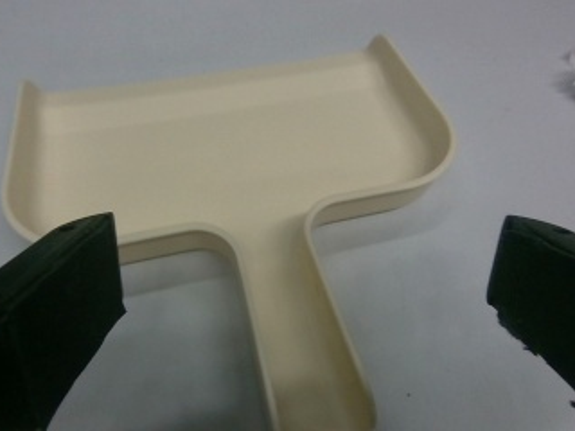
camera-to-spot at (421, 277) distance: 14.6 centimetres
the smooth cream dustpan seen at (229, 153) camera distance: 17.1 centimetres
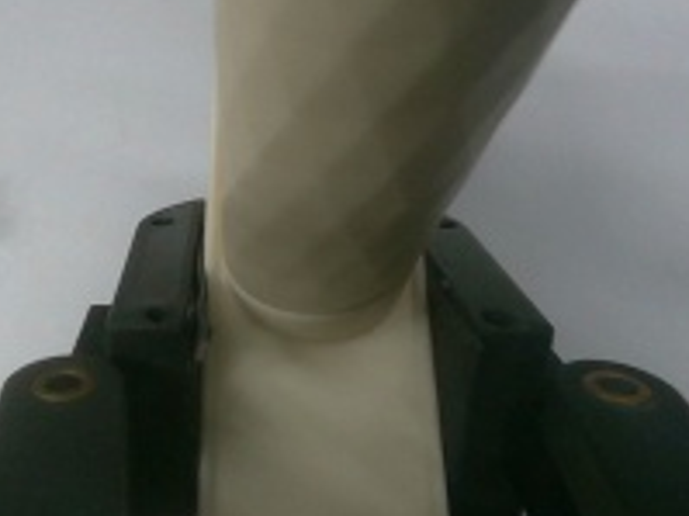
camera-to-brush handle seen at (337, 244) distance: 7.1 centimetres
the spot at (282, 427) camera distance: 8.2 centimetres
